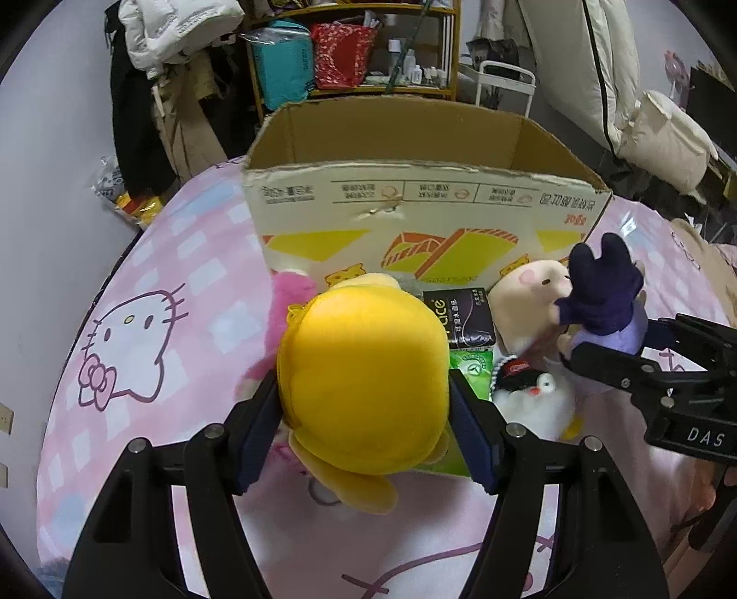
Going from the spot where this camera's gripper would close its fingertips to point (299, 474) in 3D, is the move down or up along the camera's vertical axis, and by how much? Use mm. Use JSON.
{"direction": "down", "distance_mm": 69}

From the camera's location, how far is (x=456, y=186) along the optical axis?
132 mm

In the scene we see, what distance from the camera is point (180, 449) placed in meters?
0.065

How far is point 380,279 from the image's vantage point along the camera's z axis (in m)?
0.151

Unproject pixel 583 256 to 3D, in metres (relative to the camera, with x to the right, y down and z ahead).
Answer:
(0.103, -0.020, 0.104)

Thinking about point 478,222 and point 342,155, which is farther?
point 342,155

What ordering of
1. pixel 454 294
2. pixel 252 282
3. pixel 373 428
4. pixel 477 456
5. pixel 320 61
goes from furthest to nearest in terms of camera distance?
pixel 320 61
pixel 252 282
pixel 454 294
pixel 373 428
pixel 477 456

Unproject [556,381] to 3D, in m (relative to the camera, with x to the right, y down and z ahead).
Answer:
(0.122, 0.051, 0.145)

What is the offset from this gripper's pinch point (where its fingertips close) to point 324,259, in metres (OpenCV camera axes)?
(-0.024, -0.059, 0.041)

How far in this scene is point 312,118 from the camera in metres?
0.215

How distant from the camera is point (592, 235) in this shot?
10.76 inches

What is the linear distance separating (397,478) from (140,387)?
20.8cm

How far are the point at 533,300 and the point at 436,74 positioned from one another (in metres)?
1.020

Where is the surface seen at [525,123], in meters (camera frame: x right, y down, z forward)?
(0.166, -0.181, 0.216)

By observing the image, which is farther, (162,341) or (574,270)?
(162,341)

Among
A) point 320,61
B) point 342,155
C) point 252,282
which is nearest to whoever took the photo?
point 252,282

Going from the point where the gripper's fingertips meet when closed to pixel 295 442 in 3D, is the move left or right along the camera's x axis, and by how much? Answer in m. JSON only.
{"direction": "left", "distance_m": 0.026}

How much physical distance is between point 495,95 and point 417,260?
1101 millimetres

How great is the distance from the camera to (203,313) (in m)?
0.208

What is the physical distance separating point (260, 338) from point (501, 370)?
0.553 feet

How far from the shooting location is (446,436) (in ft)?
0.352

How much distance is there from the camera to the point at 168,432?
0.151 meters

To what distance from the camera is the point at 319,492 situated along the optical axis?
139mm

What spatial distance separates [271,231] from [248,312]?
8.5cm

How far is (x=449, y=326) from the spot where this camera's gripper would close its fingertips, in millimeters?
76

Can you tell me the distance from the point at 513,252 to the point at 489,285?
39mm

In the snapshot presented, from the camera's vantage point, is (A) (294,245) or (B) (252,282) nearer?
(A) (294,245)
